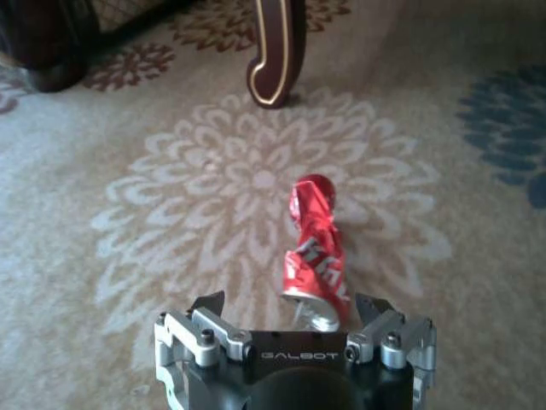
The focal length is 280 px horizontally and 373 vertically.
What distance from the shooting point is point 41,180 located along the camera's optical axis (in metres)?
0.41

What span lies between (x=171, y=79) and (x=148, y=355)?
0.47 metres

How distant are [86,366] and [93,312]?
44mm

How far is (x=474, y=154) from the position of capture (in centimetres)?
36.8

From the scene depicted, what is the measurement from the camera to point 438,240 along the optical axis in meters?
0.29

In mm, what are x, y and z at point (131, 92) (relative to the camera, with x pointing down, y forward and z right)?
(-177, 565, -295)

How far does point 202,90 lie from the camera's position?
0.54 meters

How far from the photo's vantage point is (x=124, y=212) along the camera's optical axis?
36.0cm

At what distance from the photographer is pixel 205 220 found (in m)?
0.34

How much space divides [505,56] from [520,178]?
0.29 m

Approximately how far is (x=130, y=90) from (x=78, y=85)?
14.2 centimetres

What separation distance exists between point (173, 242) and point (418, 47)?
1.851ft

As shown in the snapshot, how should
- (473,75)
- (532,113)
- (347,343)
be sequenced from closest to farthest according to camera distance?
(347,343), (532,113), (473,75)

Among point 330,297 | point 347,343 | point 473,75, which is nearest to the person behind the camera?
point 347,343

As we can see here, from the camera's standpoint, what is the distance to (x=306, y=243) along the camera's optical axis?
0.790 feet

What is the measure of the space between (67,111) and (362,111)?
0.56 m

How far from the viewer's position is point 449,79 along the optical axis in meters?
0.49

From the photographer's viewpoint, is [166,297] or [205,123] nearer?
[166,297]

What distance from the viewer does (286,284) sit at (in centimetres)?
22.3

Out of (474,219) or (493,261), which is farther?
(474,219)

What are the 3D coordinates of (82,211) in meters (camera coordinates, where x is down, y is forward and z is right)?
(0.003, 0.367, -0.257)

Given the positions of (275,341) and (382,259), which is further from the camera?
(382,259)

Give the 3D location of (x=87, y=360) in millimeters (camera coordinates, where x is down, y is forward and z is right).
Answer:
(103, 250, -171)
